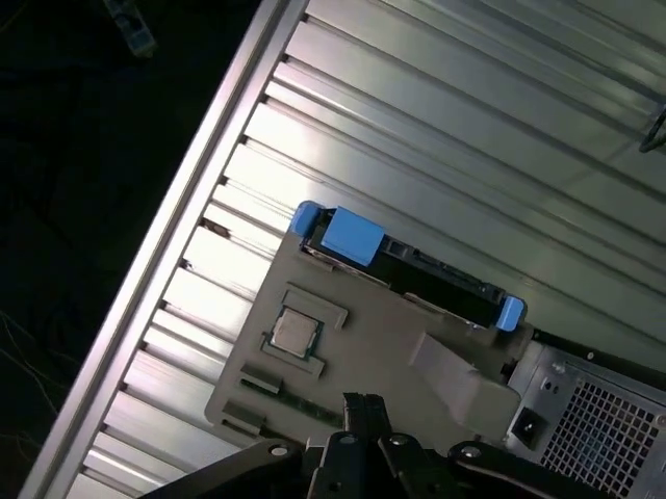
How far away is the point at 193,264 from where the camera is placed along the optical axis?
358 mm

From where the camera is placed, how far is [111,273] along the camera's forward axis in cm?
112.8

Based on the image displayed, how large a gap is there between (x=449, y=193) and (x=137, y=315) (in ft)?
0.954

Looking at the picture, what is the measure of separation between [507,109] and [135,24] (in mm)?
1156

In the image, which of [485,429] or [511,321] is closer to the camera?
[511,321]

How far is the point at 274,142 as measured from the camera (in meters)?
0.357

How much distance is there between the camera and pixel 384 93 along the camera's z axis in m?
0.359

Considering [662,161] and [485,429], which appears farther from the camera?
[662,161]

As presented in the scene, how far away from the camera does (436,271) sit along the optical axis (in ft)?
0.670

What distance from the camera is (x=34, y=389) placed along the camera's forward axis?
1.142 meters

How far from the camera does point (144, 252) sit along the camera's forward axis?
0.352 m

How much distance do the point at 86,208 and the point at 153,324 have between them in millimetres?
947

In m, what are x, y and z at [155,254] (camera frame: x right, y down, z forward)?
(-0.154, -0.001, 0.355)

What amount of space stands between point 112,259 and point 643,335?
117.0cm

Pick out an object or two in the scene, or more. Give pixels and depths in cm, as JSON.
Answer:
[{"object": "disk", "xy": [416, 272], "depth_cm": 20.3}, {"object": "table", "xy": [468, 125], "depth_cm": 36.1}, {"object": "grey holder", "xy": [355, 348], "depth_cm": 35.0}]

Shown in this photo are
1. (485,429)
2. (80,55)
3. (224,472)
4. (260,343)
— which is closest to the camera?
(224,472)

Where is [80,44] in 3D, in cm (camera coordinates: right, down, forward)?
(-69.6, -58.2, 112.1)

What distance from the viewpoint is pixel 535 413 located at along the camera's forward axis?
32.2 centimetres
